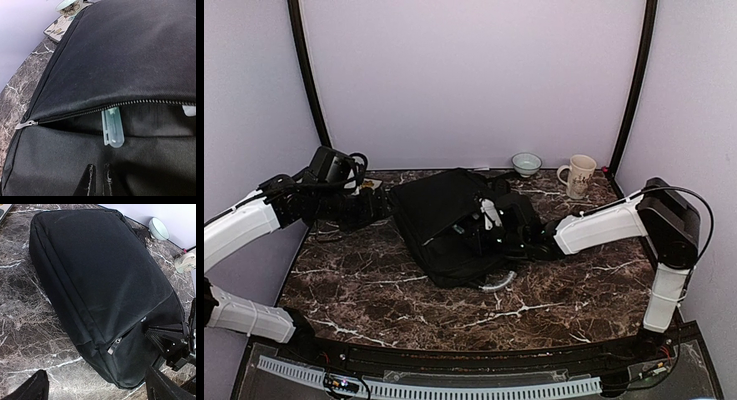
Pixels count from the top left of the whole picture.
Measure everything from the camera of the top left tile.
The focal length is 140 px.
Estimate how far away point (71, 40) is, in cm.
18.7
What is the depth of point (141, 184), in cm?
8.0
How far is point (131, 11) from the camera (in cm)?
13.1
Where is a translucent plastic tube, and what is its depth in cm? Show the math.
Pixel: (112, 127)
Edges: (102, 129), (122, 126)
Size in the image = √((122 − 102)² + (129 − 126)²) = 20 px
Physical size ≈ 1.5 cm
Depth = focal length × physical size / size in the image = 140 × 1.5 / 20 = 10.5 cm
